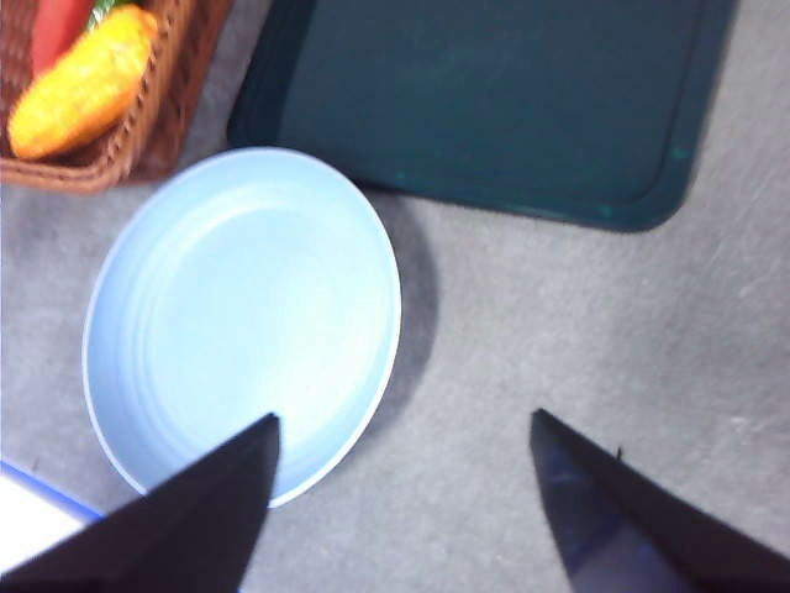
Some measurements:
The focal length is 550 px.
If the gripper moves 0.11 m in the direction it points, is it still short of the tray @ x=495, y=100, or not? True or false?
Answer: true
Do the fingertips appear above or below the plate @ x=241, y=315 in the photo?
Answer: below
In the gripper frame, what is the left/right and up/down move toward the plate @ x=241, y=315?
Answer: left 9.6 cm, down 5.7 cm
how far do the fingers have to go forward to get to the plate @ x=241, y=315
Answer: around 19.5 cm
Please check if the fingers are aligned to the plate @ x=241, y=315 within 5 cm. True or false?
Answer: false
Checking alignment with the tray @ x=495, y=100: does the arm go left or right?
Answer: right
